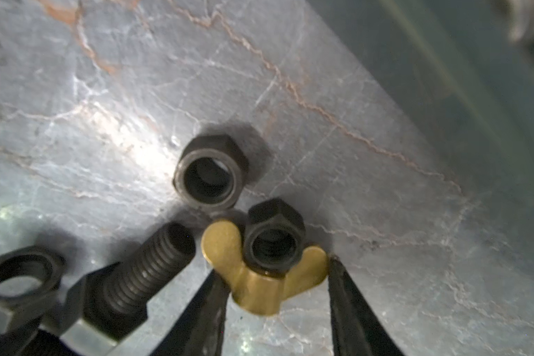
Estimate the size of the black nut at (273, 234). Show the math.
Actual span ≈ 2.1 cm
Edge pixels: (244, 230), (304, 239)
Span in pixels = √((304 - 244)² + (239 - 230)²) = 61 px
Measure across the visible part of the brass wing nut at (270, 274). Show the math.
Actual span ≈ 4.4 cm
Edge pixels: (204, 256), (312, 287)
Span in pixels = √((312 - 204)² + (287 - 256)²) = 112 px
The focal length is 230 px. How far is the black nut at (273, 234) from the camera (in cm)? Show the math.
Depth = focal length · actual span / span in pixels = 230 · 2.1 / 61 = 7.9 cm
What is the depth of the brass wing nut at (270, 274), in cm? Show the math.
Depth = focal length · actual span / span in pixels = 230 · 4.4 / 112 = 9.0 cm
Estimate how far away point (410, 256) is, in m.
0.099
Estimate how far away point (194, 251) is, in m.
0.082
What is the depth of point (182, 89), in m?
0.074
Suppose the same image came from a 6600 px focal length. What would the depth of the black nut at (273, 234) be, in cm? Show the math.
Depth = focal length · actual span / span in pixels = 6600 · 2.1 / 61 = 227.2 cm
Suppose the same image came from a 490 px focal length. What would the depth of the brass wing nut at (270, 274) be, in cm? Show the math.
Depth = focal length · actual span / span in pixels = 490 · 4.4 / 112 = 19.2 cm
